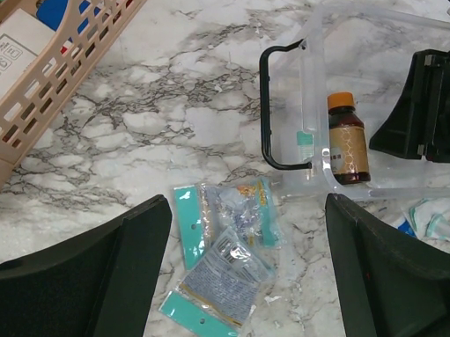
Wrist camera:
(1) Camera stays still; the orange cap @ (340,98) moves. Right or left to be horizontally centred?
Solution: Left.
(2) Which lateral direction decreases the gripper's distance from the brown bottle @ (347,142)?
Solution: Right.
